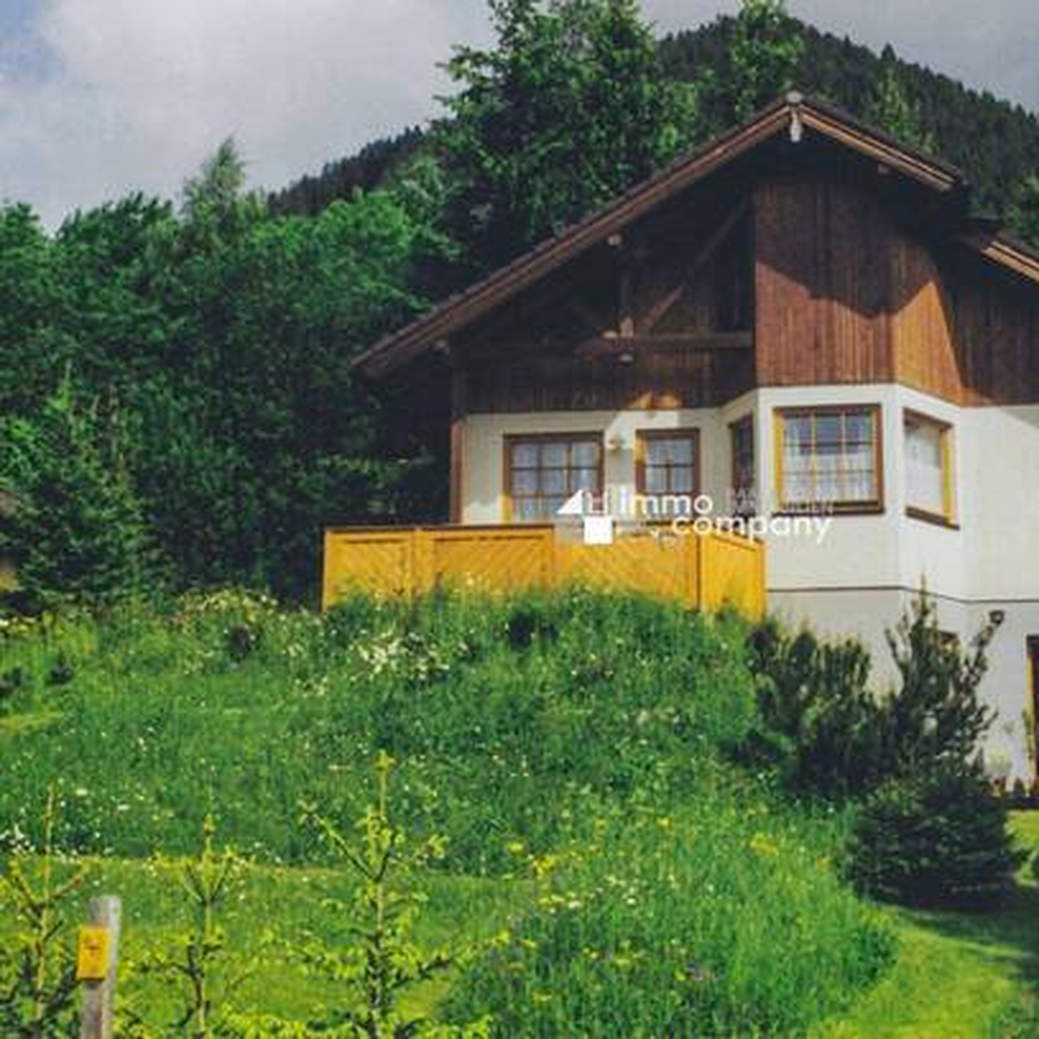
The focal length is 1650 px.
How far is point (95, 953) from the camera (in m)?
7.609
